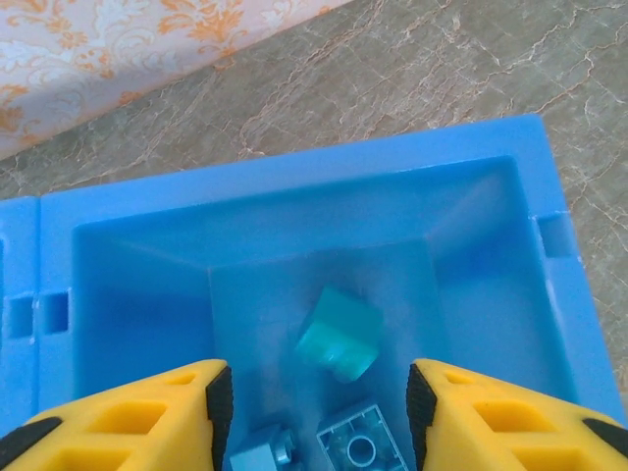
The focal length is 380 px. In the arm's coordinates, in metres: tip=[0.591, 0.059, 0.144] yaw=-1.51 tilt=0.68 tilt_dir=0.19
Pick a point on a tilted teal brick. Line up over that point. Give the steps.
Tilted teal brick: pixel (339, 334)
Going straight down, the gripper lands at: (337, 350)
Gap right in the picture ≈ 0.001 m
Gap up in the picture ≈ 0.007 m
Picture right, in the arm's axes = (cos(yaw), sin(yaw)) = (cos(-1.51), sin(-1.51)) = (0.061, -0.998)
Picture up, in the arm's axes = (-sin(yaw), cos(yaw)) = (0.998, 0.061)
Move = gap right × picture right + gap up × picture up = 0.001 × (0.061, -0.998) + 0.007 × (0.998, 0.061) = (0.007, -0.001) m
Target = tip + move = (0.591, 0.059) + (0.007, -0.001) = (0.598, 0.058) m
Distance to move = √(0.007² + (-0.001)²) = 0.007 m
Lined up already (within 0.02 m)? 0.007 < 0.02, so yes
